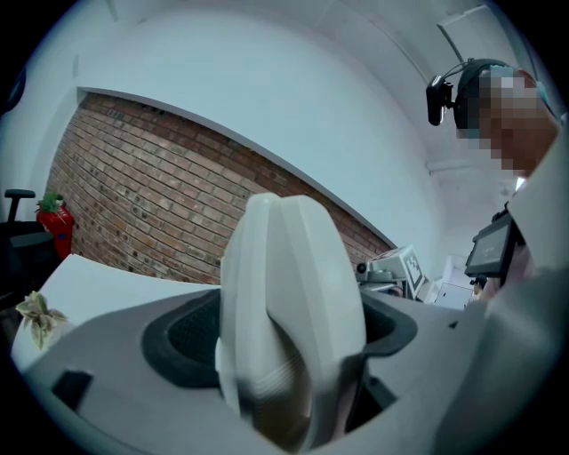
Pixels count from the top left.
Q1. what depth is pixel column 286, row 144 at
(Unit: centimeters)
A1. 60.6

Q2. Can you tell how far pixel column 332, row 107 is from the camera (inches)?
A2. 26.1

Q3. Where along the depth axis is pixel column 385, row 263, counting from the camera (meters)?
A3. 0.164

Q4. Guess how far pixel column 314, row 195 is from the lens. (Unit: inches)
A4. 32.9

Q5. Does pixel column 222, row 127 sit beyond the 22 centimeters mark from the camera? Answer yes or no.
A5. Yes.

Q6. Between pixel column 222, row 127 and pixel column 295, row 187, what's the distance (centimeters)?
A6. 50.8

